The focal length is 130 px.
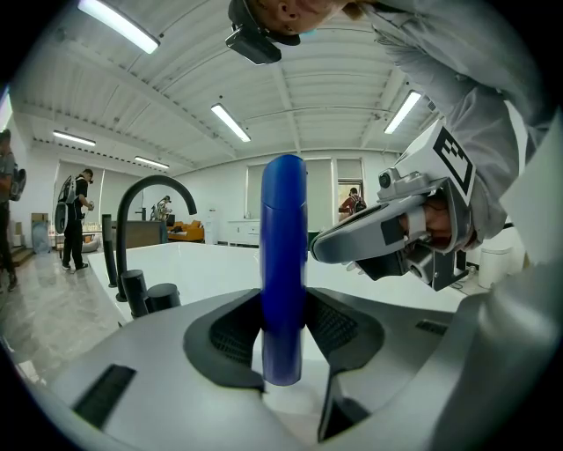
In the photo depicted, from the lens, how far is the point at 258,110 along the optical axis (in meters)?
2.051

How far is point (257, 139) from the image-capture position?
9.943 ft

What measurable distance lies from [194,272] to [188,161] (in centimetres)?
460.7

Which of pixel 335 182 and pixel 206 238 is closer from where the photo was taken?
pixel 335 182

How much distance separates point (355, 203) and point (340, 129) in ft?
5.811

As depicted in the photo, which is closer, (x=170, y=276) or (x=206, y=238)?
(x=170, y=276)

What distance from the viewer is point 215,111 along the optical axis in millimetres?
1611

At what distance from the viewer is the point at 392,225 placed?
0.088m

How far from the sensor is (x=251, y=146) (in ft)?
11.000

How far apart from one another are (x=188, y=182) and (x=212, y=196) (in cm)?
135.9

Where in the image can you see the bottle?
(284, 263)

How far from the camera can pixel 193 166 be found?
3.990m

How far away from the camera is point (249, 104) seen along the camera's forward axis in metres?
1.869

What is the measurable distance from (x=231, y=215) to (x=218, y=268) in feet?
10.778

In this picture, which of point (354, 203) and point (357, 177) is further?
point (357, 177)

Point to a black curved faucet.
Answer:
(122,231)

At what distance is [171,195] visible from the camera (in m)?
4.392

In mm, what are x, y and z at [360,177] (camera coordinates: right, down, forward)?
(2184, -1332, 3235)

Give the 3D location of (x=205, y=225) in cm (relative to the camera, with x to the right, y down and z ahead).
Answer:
(-236.5, -2.1, 384.0)
